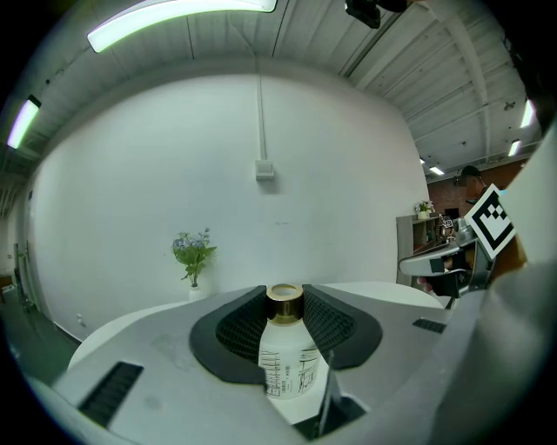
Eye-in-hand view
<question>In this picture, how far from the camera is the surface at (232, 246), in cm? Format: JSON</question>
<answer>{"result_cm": 56.3}</answer>
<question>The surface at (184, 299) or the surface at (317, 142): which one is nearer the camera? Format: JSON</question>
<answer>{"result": "surface at (184, 299)"}</answer>
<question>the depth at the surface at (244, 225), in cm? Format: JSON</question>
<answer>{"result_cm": 58.1}</answer>
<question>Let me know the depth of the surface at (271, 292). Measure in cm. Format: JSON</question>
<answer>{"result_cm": 10.4}</answer>
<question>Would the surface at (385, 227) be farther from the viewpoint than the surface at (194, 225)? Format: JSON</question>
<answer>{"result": true}</answer>
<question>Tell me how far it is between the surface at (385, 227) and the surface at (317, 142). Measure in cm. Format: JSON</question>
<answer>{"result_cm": 74.0}</answer>
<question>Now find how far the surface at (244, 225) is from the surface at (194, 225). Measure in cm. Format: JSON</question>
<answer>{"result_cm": 22.7}</answer>
